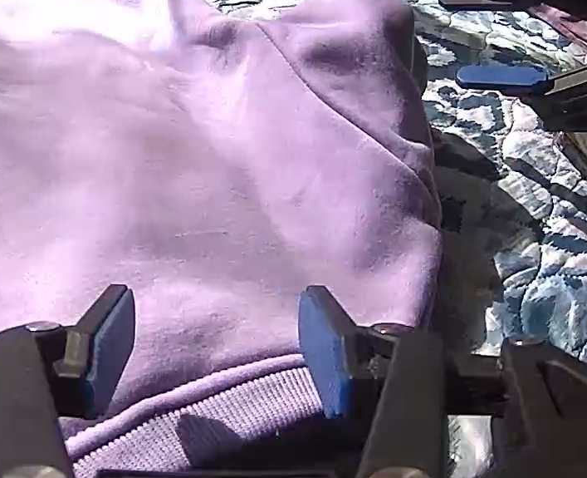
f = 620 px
- the soft lilac fleece sweatshirt located at column 17, row 137 distance to camera: 24.6 cm
- larger camera distance the surface at column 499, row 303 or the surface at column 208, row 425: The surface at column 499, row 303
- the surface at column 547, row 266 camera depth: 33.6 cm
- distance from camera to the surface at column 293, row 143: 29.0 cm
- the surface at column 566, row 18 ↔ the soft lilac fleece sweatshirt located at column 17, row 137 distance: 73.0 cm
- the surface at column 1, row 317 z-depth: 18.2 cm
- the surface at column 256, row 260/the surface at column 566, row 18 farther from lens: The surface at column 566, row 18
- Euclidean distance the surface at column 1, row 317 to the surface at column 547, row 266: 28.4 cm
